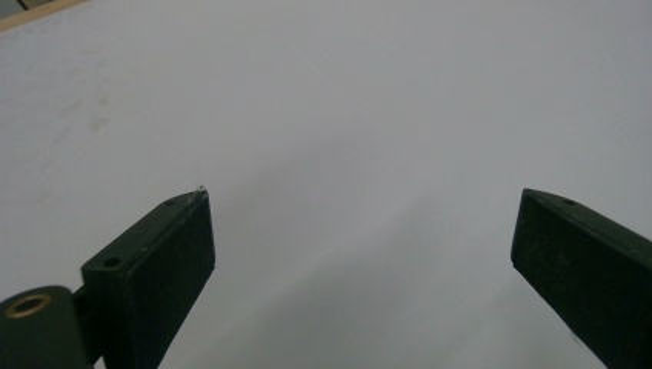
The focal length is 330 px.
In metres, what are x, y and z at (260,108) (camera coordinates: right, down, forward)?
(-0.041, -0.047, 0.206)

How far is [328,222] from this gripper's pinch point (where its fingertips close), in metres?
0.045

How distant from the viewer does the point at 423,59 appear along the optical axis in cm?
22.0

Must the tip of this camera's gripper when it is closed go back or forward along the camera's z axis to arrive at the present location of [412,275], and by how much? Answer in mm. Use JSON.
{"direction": "forward", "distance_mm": 25}

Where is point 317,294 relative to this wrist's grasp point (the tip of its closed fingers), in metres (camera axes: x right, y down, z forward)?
(-0.013, 0.038, 0.024)

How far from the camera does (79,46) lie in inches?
10.45

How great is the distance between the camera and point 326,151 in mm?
182

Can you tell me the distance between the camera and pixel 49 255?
0.158 metres

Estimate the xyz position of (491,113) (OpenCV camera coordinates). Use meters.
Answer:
(0.093, -0.040, 0.187)

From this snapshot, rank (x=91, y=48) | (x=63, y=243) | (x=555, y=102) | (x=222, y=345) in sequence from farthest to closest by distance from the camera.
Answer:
(x=91, y=48)
(x=555, y=102)
(x=63, y=243)
(x=222, y=345)

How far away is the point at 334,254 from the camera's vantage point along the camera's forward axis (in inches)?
5.78

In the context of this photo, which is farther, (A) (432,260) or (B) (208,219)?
(A) (432,260)

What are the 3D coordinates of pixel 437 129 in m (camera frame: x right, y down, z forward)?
(0.061, -0.030, 0.183)

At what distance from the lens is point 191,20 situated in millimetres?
275

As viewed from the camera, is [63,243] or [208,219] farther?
[63,243]

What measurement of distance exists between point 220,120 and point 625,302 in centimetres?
19.5

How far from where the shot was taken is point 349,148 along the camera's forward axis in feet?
0.596

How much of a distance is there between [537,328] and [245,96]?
0.635 feet

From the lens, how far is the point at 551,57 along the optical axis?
0.210 m

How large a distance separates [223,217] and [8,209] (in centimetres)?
12.0

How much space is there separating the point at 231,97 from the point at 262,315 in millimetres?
140

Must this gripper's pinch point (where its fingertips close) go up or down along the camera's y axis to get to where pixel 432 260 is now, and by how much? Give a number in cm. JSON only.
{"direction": "down", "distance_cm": 2.5}

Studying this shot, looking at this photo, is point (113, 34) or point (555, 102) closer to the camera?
point (555, 102)

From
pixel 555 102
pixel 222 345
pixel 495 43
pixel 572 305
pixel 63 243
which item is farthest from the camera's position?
pixel 495 43

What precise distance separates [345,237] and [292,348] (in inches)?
1.98

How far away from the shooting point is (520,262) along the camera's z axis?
93mm
